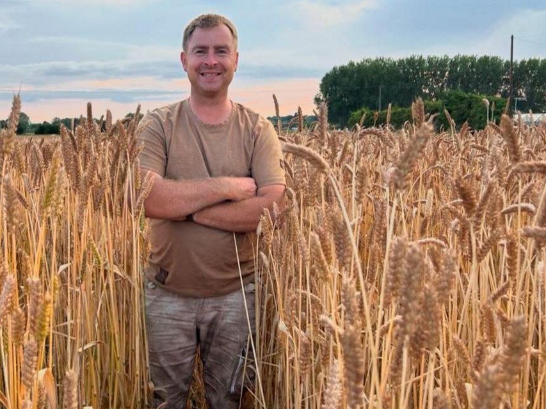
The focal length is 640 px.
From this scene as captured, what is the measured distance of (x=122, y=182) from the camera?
251 cm

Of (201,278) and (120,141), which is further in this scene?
(201,278)

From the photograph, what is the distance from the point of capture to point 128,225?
296cm

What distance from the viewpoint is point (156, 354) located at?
303cm

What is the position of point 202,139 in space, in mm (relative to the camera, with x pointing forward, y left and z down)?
(2987, 331, -305)

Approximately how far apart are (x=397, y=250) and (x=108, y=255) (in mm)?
1604

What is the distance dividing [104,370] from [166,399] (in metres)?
0.57

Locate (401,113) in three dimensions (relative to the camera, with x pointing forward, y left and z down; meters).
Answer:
(33.05, -6.47, -4.63)

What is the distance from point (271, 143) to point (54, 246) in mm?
1567

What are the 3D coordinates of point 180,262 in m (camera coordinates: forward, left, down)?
(2.91, 0.43, 0.27)

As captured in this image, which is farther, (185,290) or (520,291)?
(185,290)

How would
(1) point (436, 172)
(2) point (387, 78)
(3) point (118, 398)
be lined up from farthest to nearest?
(2) point (387, 78) > (1) point (436, 172) > (3) point (118, 398)

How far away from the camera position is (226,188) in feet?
8.93

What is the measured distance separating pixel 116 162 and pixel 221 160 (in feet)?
2.28

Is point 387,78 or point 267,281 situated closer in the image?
point 267,281

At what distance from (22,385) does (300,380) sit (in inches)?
39.7

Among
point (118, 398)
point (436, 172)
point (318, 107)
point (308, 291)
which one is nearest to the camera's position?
point (308, 291)

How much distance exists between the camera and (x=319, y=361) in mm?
2023

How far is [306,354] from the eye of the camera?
1.71 meters

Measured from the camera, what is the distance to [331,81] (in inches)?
2642

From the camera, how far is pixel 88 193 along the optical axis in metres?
2.04

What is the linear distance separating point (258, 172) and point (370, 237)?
0.86 m

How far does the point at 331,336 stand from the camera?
1.41 metres
